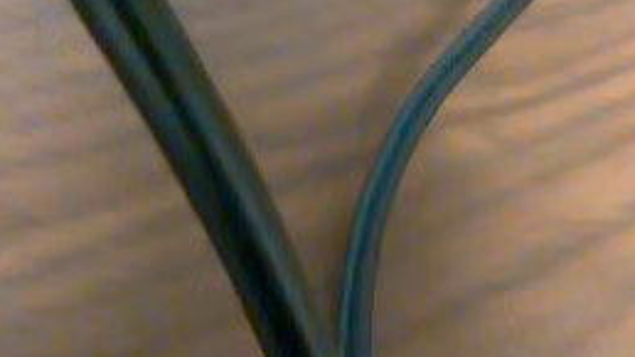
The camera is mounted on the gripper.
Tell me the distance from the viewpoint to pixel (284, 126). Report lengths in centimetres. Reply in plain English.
Relative to the camera, pixel (284, 126) sits at a depth of 11.4 centimetres.
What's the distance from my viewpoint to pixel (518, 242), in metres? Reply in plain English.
In camera coordinates, pixel (518, 242) has a depth of 0.117 metres.
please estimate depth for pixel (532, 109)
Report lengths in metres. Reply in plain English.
From the lens, pixel (532, 109) is about 0.126 metres away.
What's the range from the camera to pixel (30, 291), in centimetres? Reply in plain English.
The z-distance from the camera to pixel (30, 291) is 9.7 centimetres.
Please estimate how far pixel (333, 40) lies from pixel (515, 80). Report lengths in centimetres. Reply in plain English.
The Euclidean distance from pixel (333, 40) to pixel (515, 80) measures 3.0 centimetres.
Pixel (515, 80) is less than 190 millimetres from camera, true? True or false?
True.
